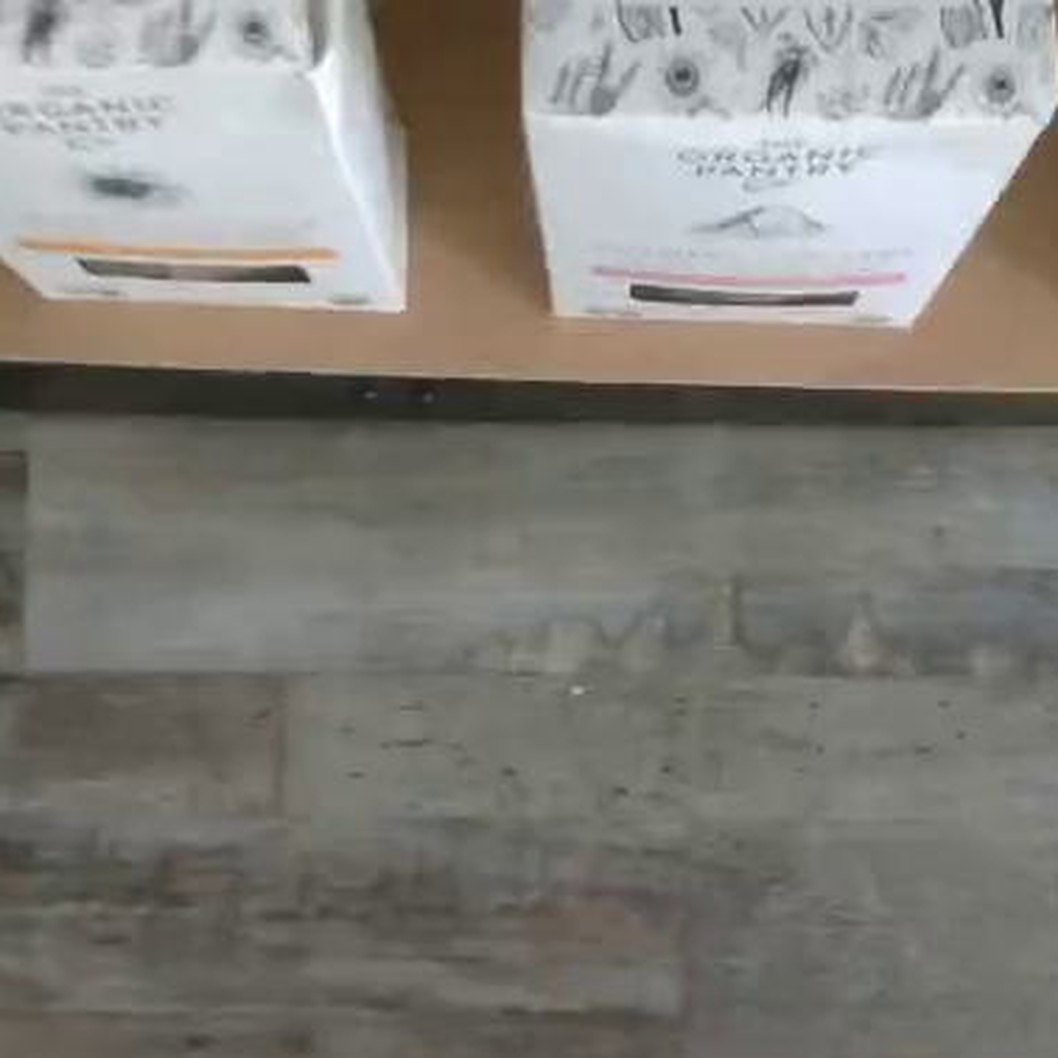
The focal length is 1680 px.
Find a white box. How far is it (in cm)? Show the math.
Location: (743, 160)
Edges: (533, 163), (1020, 163)
Apparent span = 1020 - 533 = 487 px
Real span: about 11.8 cm
Distance = focal length * real span / apparent span = 1680 * 11.8 / 487 = 40.7 cm
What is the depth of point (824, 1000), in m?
0.619
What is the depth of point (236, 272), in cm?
52.3
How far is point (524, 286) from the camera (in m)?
0.565
